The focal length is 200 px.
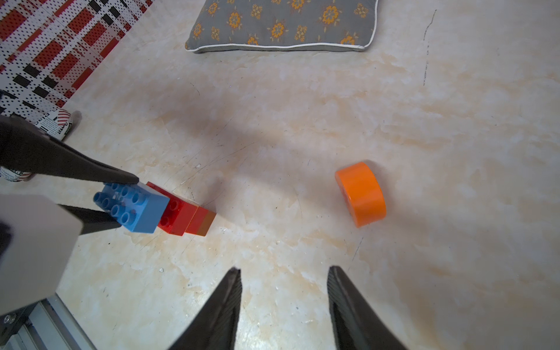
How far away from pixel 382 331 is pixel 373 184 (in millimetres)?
155

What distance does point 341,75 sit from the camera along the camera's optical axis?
1.014 feet

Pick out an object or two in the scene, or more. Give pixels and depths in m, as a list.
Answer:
- striped can (57, 124): 0.430 m
- red brick (176, 216): 0.197 m
- orange dome brick (362, 194): 0.200 m

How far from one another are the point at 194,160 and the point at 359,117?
0.260 m

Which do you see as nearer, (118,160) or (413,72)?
(413,72)

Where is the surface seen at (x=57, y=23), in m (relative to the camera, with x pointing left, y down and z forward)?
(0.557, -0.342, 0.484)

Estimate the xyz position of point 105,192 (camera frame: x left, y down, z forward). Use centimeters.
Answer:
(15.7, 1.7, 17.4)

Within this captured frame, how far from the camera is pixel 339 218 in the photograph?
23.0cm

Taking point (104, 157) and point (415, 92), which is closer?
point (415, 92)

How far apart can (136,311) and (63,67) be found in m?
0.629

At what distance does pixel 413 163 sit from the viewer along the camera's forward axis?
0.232m

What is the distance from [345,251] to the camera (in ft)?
0.707

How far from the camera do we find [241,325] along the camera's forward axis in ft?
0.701

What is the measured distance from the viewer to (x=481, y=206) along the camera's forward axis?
20.0cm

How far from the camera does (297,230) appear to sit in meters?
0.237

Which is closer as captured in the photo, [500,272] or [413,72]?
[500,272]

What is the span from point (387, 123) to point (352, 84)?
0.270 feet

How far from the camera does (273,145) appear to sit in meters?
0.292
